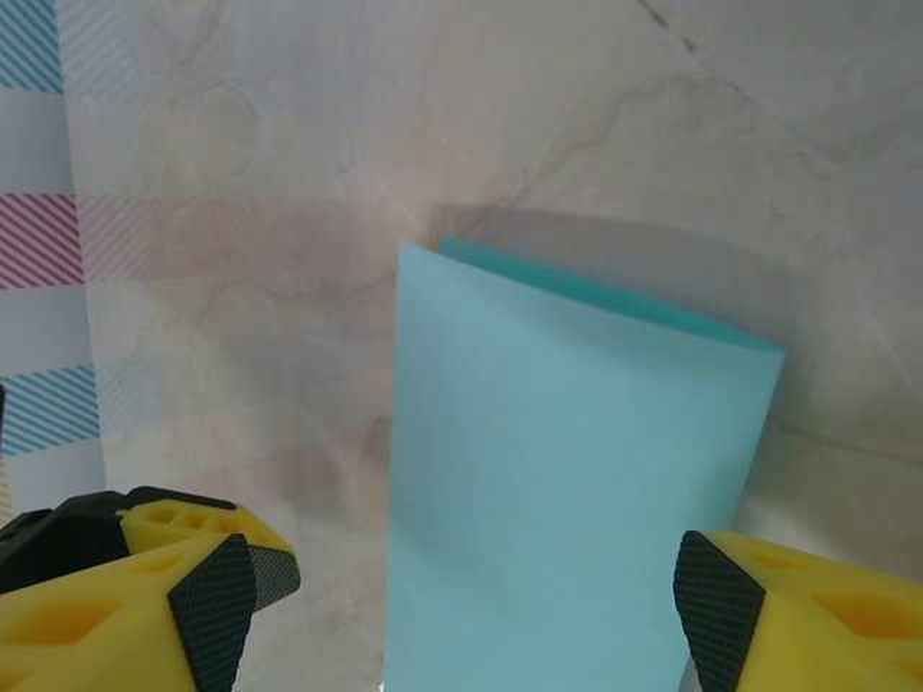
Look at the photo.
**Question:** Which way is the pale turquoise paper located at (579, 417) from the hand, and how far along each of the hand's axes? (in centimeters)
**Answer:** Right: 2.6cm, up: 0.4cm, forward: 3.8cm

